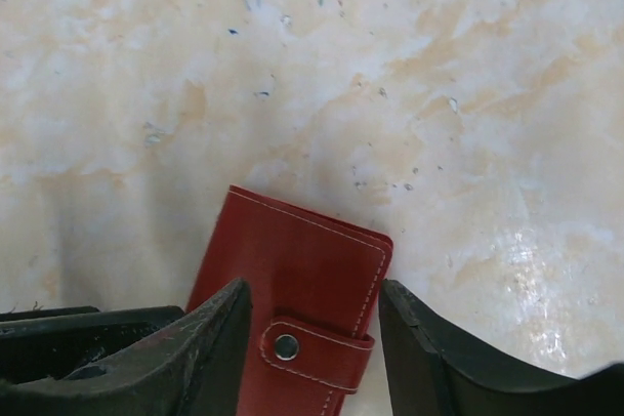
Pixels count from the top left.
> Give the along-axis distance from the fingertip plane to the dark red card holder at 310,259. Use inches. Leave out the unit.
0.9
